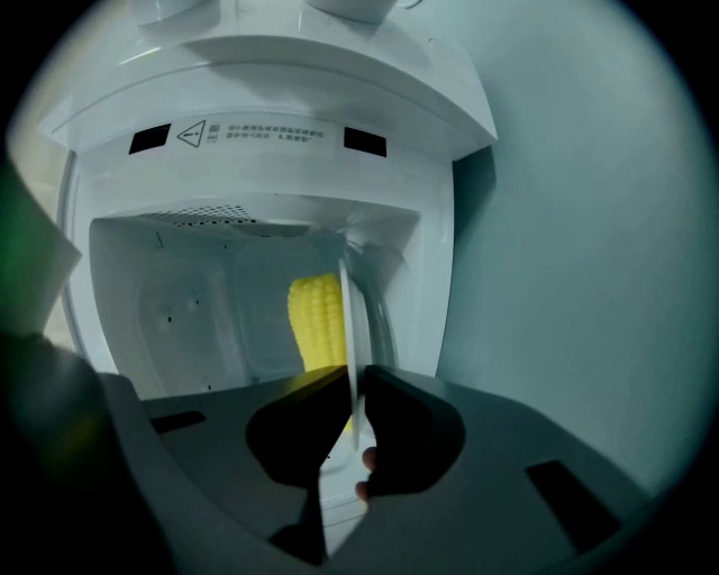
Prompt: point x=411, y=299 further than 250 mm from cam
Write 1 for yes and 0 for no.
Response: 0

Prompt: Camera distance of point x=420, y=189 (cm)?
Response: 8.3

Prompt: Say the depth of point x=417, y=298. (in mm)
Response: 99

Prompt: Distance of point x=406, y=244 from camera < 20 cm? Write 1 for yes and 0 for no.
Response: 1

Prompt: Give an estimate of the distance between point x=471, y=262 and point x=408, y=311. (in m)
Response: 0.053

